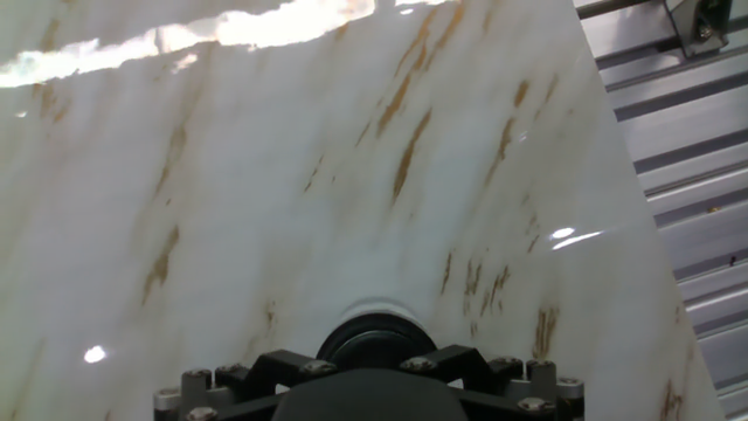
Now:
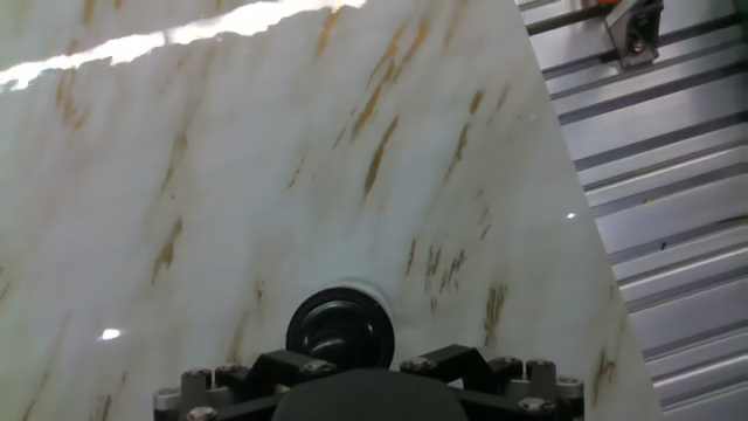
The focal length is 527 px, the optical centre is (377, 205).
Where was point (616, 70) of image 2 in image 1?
[678, 60]
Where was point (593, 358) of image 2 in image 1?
[658, 391]
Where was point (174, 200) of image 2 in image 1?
[170, 205]
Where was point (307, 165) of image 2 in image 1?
[326, 165]
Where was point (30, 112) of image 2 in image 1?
[3, 102]
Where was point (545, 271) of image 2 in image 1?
[602, 290]
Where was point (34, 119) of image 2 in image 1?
[7, 110]
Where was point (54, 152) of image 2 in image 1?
[30, 148]
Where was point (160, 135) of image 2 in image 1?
[155, 129]
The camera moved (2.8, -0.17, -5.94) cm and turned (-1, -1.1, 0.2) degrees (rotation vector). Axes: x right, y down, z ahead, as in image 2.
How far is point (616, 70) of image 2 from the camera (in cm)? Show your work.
Same point in image 1: (678, 60)
Lens distortion: small
With the camera's turn undone = (678, 60) rotated by (1, 1.1, -0.2) degrees = (693, 47)
Shift in x = 693 − 616 = 77 px
Pixels from centre = 693 − 377 = 316 px
Depth = (focal length × move right − pixels from centre × move ahead) ÷ shift = (527 × 2.8 − 316 × (-5.94)) ÷ 77 = (1475.6 − (-1877.04)) ÷ 77 = 3352.64 ÷ 77 = 43.5 cm
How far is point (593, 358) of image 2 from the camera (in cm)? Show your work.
Same point in image 1: (658, 391)
Lens distortion: small
With the camera's turn undone = (658, 391) rotated by (1, 1.1, -0.2) degrees = (670, 382)
Shift in x = 670 − 593 = 77 px
Pixels from centre = 670 − 377 = 293 px
Depth = (focal length × move right − pixels from centre × move ahead) ÷ shift = (527 × 2.8 − 293 × (-5.94)) ÷ 77 = (1475.6 − (-1740.42)) ÷ 77 = 3216.02 ÷ 77 = 41.8 cm
